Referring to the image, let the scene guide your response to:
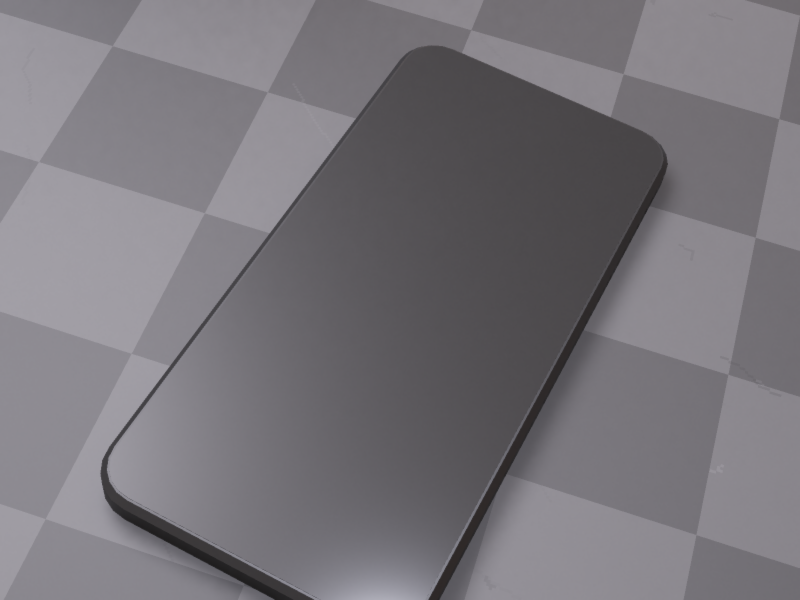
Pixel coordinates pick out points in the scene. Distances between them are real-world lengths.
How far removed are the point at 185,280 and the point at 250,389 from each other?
4.0 centimetres

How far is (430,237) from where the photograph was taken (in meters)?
0.334

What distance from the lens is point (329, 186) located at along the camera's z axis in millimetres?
340

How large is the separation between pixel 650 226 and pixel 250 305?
0.352 feet

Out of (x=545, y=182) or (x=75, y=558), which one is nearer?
(x=75, y=558)

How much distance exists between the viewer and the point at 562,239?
338mm

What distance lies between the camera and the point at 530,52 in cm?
38.7

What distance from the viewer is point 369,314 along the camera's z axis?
319mm

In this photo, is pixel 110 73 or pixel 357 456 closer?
pixel 357 456

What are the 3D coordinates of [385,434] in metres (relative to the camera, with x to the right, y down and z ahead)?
(-0.003, 0.029, 0.301)

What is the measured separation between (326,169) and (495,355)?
6.7 centimetres

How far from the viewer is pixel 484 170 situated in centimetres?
34.8

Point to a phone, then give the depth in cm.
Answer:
[389, 339], 31.6 cm

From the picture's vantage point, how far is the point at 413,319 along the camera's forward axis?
1.049 ft

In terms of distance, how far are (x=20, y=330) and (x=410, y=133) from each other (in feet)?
0.358

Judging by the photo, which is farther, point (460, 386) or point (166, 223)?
point (166, 223)

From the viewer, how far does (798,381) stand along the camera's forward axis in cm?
33.0

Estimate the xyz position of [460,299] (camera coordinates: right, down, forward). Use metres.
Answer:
(0.014, 0.000, 0.324)
